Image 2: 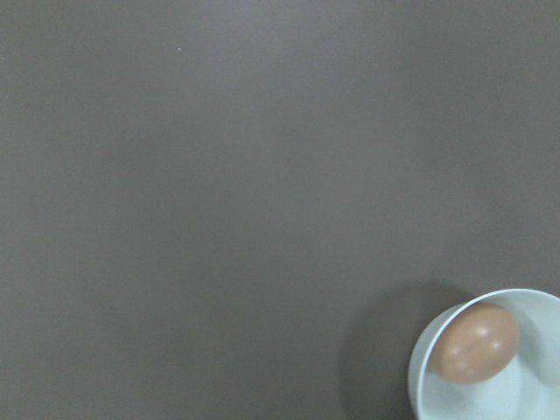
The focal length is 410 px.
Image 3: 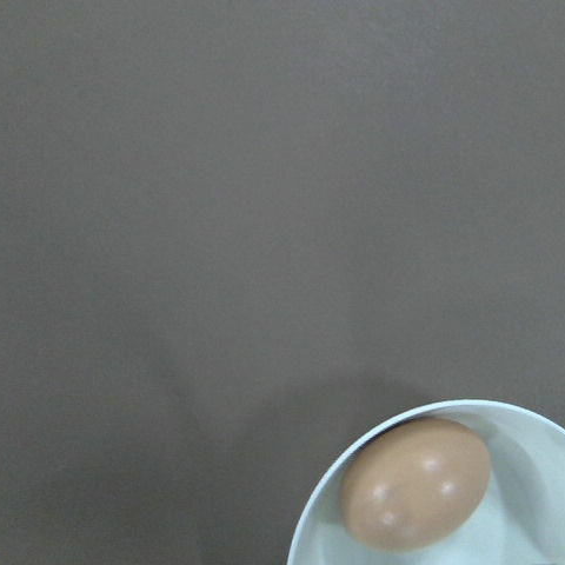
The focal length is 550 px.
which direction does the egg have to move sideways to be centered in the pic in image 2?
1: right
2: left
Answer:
2: left
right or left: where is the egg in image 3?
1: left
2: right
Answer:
2: right
